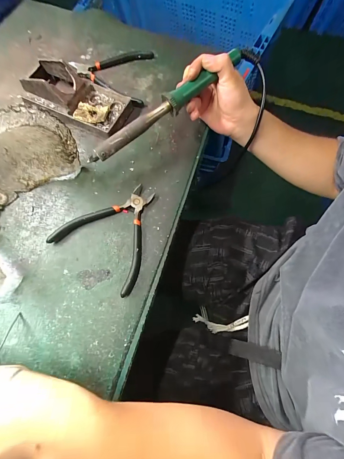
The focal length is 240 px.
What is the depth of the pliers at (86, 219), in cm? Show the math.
Edges: (46, 241), (154, 193)
True size across the view ~ 16.3 cm
Size in the image = sqrt((154 - 46)**2 + (241 - 193)**2) = 118 px
Depth = focal length * true size / size in the image = 240 * 16.3 / 118 = 33.2 cm
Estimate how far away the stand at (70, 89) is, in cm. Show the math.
Edges: (29, 74), (126, 124)
True size across the view ~ 17.0 cm
Size in the image = sqrt((126 - 29)**2 + (124 - 74)**2) = 109 px
Depth = focal length * true size / size in the image = 240 * 17.0 / 109 = 37.4 cm
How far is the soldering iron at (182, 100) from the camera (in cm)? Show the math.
Edges: (88, 158), (254, 52)
True size across the view ~ 27.2 cm
Size in the image = sqrt((254 - 88)**2 + (158 - 52)**2) = 197 px
Depth = focal length * true size / size in the image = 240 * 27.2 / 197 = 33.1 cm
